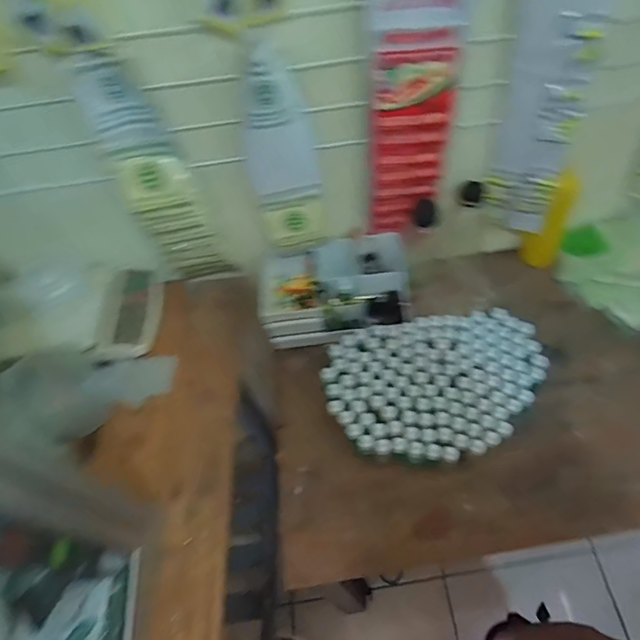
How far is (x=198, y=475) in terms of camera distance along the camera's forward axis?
66.5 cm

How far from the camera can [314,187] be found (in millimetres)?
729

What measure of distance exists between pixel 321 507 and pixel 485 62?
0.631 metres

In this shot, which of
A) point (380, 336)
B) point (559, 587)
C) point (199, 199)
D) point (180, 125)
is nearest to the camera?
point (180, 125)

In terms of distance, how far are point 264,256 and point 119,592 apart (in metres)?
0.473

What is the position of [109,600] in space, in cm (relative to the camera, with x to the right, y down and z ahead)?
(-21.4, 28.8, 53.4)

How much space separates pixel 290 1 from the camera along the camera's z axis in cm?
51.5

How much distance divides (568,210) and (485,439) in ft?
1.253

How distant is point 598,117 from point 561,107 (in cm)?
13.4

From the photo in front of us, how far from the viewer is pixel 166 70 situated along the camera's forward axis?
0.666 meters

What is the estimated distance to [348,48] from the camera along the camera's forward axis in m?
0.557

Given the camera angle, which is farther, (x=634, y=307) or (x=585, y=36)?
(x=634, y=307)

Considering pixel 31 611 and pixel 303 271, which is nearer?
pixel 31 611

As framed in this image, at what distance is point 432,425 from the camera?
69.0 cm

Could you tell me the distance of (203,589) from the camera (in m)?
0.584

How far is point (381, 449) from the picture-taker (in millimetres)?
682

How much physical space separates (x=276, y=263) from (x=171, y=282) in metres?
0.168

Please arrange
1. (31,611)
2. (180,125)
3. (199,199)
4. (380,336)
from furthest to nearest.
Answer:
(380,336) > (199,199) > (180,125) > (31,611)

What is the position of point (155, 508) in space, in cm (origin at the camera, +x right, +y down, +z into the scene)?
(-20.3, 23.6, 64.4)

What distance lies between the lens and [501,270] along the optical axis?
819 millimetres

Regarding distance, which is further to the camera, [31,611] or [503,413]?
[503,413]

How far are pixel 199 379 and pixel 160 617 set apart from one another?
0.287m

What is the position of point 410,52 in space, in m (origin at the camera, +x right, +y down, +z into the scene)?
(0.106, -0.308, 0.558)
